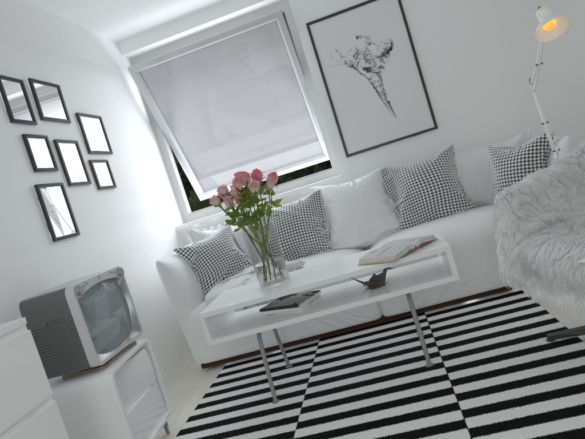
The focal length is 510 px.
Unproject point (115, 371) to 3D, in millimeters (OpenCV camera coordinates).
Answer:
(-726, 624, 2075)

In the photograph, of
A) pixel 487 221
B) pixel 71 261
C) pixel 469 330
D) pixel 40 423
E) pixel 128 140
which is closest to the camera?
pixel 40 423

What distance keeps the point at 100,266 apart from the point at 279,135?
79.9 inches

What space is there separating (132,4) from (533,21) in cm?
286

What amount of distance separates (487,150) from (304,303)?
1.68 meters

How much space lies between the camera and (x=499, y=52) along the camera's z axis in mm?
3729

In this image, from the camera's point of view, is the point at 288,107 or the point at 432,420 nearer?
the point at 432,420

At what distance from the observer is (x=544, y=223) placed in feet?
6.95

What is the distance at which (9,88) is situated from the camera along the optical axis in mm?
2624

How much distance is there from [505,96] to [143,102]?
290cm

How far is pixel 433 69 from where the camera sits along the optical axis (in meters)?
3.81

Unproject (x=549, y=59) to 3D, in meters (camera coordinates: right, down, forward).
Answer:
(1.87, -1.17, 3.69)

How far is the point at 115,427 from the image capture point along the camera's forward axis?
80.6 inches

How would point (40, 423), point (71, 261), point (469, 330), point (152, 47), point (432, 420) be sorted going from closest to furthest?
point (40, 423)
point (432, 420)
point (469, 330)
point (71, 261)
point (152, 47)

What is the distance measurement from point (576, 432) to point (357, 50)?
3056 mm

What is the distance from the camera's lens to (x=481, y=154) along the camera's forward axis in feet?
11.1

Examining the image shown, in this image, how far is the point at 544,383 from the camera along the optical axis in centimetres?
185

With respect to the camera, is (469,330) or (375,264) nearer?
(375,264)

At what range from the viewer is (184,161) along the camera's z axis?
4.50m

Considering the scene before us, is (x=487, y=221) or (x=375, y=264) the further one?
(x=487, y=221)

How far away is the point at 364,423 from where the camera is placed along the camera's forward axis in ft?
6.46

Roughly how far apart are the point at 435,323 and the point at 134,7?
2.92 m

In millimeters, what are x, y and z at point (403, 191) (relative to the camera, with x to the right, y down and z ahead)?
(751, -191, 3423)
